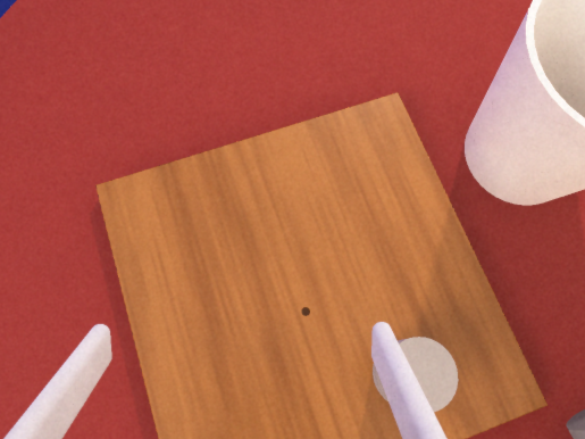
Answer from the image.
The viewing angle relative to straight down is 16 degrees.
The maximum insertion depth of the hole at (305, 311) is 0.4 centimeters.
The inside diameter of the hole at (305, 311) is 0.4 centimeters.
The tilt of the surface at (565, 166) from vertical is 7 degrees.
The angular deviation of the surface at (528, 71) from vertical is 6 degrees.
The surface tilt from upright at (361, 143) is 90 degrees.
